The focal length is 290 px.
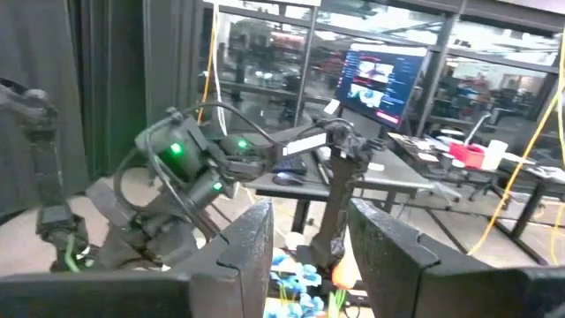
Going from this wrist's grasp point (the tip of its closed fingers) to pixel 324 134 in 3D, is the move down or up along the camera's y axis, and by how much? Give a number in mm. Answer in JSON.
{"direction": "up", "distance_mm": 61}

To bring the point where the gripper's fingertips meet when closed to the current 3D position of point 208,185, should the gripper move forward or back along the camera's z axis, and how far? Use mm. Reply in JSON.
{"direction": "forward", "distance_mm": 277}

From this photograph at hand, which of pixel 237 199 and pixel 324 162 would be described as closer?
pixel 324 162

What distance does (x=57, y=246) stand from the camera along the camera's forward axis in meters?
0.609

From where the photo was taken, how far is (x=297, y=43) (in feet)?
11.027

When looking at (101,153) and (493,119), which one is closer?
(101,153)

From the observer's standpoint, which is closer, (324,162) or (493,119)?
(324,162)

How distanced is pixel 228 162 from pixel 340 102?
46.61 inches

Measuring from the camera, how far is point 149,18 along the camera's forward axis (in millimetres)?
2153

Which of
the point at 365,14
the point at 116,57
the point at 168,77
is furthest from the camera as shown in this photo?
the point at 365,14

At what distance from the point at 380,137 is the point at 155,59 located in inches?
74.23

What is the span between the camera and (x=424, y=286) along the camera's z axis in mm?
58

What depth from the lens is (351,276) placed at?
407 millimetres

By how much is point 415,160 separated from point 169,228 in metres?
2.225

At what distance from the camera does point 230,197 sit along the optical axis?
1.430ft

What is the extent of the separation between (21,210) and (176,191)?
7.829ft

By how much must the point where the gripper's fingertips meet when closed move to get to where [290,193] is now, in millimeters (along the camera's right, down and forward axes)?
(0, 118, 1005)

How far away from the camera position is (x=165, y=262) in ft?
1.129

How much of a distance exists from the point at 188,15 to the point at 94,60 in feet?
2.898

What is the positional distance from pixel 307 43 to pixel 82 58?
222.6 centimetres

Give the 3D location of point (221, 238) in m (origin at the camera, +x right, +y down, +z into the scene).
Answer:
(-0.017, 0.020, 0.072)

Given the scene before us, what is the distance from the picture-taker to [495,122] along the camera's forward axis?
140.97 inches

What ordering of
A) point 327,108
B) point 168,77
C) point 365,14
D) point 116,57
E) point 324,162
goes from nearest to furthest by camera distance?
point 324,162, point 327,108, point 116,57, point 168,77, point 365,14

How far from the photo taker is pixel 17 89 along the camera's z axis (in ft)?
1.614

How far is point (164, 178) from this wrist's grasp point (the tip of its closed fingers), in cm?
29.3

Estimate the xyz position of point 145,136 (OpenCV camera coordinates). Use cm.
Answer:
(-17.4, -2.7, 34.6)

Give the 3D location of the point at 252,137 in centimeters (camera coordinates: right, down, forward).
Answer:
(-5.5, -3.3, 44.4)
